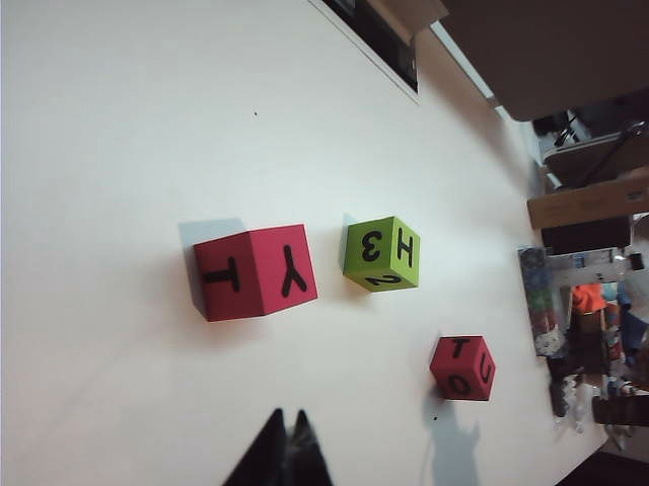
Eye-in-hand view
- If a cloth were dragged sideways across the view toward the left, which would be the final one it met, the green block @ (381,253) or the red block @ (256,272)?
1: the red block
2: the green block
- 1: the red block
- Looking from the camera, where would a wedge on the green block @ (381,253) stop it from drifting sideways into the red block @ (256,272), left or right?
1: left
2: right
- 1: left
